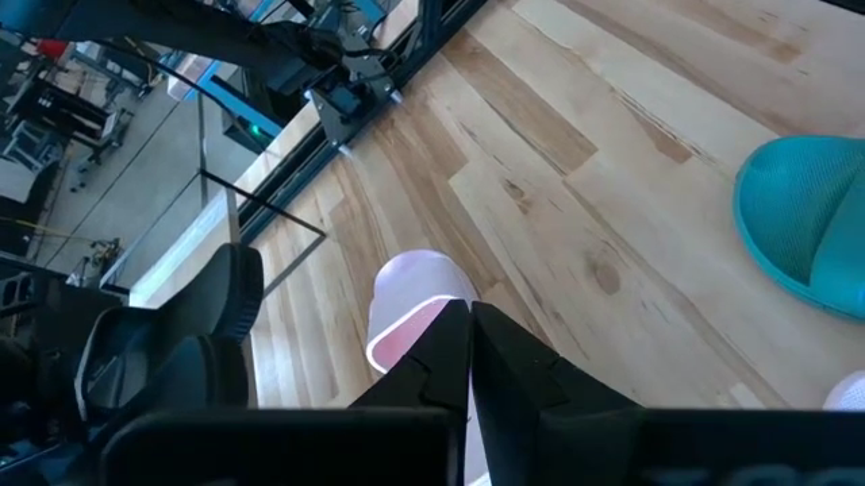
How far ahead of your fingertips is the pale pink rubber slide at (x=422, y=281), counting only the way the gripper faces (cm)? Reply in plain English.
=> Along the gripper's pointing direction, the pale pink rubber slide at (x=422, y=281) lies ahead of the fingertips by 24.9 cm.
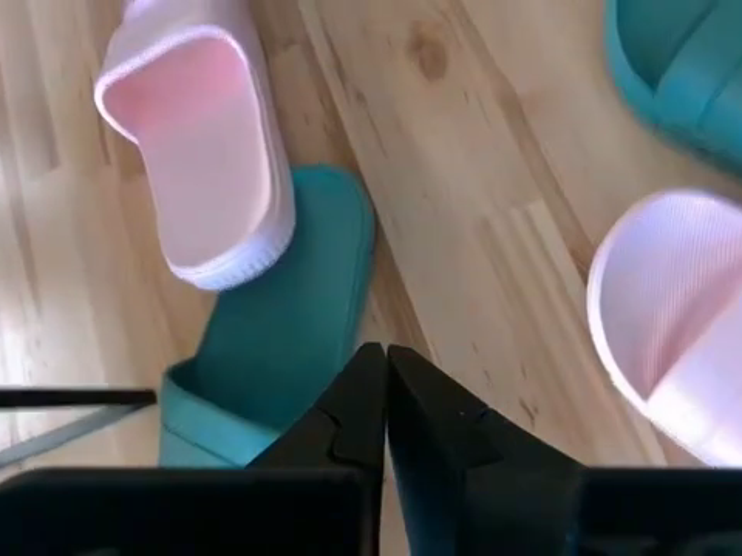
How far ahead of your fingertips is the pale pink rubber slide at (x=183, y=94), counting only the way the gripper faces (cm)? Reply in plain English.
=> Along the gripper's pointing direction, the pale pink rubber slide at (x=183, y=94) lies ahead of the fingertips by 23.0 cm.
